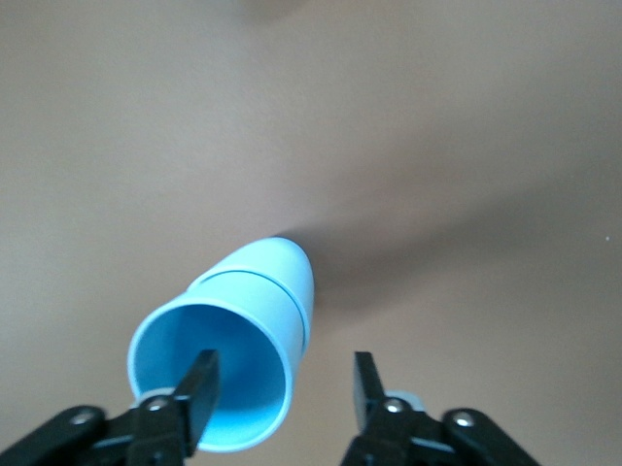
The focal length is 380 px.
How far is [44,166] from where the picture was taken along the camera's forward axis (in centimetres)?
32.4

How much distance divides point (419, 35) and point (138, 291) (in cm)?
31.5

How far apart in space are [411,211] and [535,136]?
0.102 m

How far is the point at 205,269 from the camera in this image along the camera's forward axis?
1.082 feet

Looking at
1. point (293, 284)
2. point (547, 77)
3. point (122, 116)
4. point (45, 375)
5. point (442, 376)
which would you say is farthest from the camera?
point (45, 375)

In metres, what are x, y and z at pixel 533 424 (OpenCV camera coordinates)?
(0.195, 0.169, 0.330)

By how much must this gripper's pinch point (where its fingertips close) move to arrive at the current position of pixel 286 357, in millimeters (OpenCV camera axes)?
(-2, -3, 8)

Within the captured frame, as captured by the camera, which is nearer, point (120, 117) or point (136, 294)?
point (120, 117)

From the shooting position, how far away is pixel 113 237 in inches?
13.12

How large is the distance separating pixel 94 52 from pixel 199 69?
87 millimetres

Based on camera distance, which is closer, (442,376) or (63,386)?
(442,376)

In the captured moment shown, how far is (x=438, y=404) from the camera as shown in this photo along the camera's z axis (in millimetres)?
336

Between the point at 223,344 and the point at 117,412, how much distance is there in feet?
0.783

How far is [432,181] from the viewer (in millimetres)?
287

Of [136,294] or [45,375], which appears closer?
[136,294]

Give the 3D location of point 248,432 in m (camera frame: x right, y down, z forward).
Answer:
(-0.032, 0.096, 0.182)

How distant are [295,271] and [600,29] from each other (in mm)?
259

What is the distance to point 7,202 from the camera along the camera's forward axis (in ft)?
1.107

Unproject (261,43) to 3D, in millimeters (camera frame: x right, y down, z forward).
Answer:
(-38, -142, 277)

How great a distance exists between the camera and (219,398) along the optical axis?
20.6 centimetres

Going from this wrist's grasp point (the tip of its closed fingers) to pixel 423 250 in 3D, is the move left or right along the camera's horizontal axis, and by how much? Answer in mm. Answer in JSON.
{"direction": "right", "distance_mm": 99}

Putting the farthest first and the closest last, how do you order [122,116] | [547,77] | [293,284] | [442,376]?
1. [442,376]
2. [122,116]
3. [547,77]
4. [293,284]

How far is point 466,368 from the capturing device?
1.062ft

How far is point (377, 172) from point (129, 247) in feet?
0.740

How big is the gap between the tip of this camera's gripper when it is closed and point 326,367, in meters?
0.188

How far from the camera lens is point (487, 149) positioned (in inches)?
10.88

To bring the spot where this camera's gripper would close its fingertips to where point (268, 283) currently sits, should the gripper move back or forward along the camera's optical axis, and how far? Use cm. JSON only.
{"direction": "forward", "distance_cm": 4.8}
